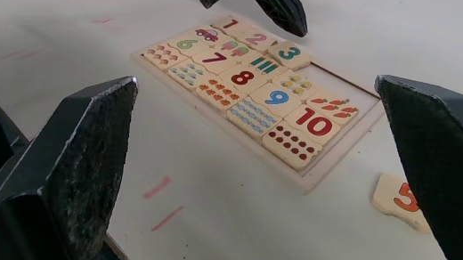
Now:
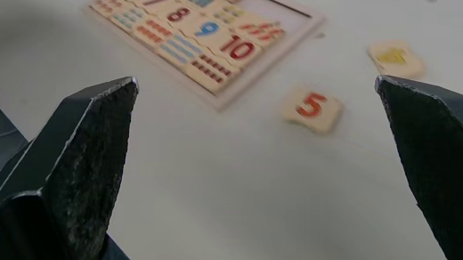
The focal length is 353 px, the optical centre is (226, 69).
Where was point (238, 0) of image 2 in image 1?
[298, 71]
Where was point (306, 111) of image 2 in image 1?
[405, 204]
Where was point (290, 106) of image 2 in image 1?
[386, 195]
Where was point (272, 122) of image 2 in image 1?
[369, 212]
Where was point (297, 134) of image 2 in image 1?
[401, 229]
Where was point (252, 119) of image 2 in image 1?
[347, 207]
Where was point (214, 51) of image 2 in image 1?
[289, 123]
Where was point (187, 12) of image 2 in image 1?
[251, 76]
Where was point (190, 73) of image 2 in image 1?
[268, 145]
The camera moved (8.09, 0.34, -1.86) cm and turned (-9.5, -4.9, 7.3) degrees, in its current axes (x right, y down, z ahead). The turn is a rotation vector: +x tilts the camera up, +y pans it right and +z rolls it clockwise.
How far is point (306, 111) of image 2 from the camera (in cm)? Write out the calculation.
Same point in image 1: (405, 204)
Lens distortion: small
With the camera's turn undone = (405, 204) rotated by (9.5, 4.9, -7.3) degrees = (448, 120)
Shift in x = 448 − 306 = 142 px
Pixels from centre = 448 − 226 = 222 px
Depth = (focal length × move right − pixels from centre × move ahead) ÷ shift = (353 × 8.09 − 222 × (-1.86)) ÷ 142 = (2855.77 − (-412.92)) ÷ 142 = 3268.69 ÷ 142 = 23.0 cm
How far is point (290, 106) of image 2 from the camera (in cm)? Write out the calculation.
Same point in image 1: (386, 195)
Lens distortion: small
With the camera's turn undone = (386, 195) rotated by (9.5, 4.9, -7.3) degrees = (428, 113)
Shift in x = 428 − 290 = 138 px
Pixels from centre = 428 − 226 = 202 px
Depth = (focal length × move right − pixels from centre × move ahead) ÷ shift = (353 × 8.09 − 202 × (-1.86)) ÷ 138 = (2855.77 − (-375.72)) ÷ 138 = 3231.49 ÷ 138 = 23.4 cm
